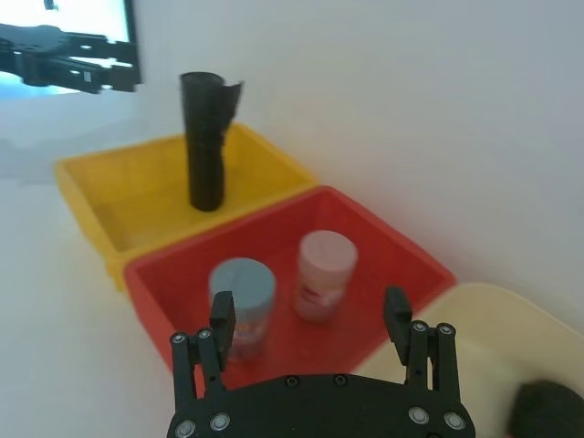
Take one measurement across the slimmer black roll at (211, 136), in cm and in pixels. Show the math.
Actual span ≈ 16.1 cm
Edge pixels: (211, 73), (211, 210)
Apparent span = 210 − 73 = 137 px
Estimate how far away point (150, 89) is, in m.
0.726
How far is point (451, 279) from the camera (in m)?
0.328
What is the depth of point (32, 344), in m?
0.299
